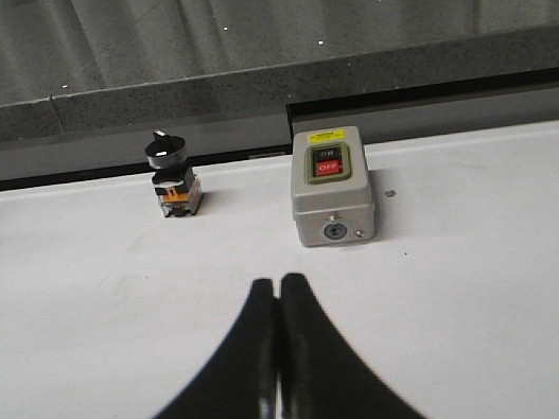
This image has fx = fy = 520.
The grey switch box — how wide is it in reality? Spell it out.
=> Two inches
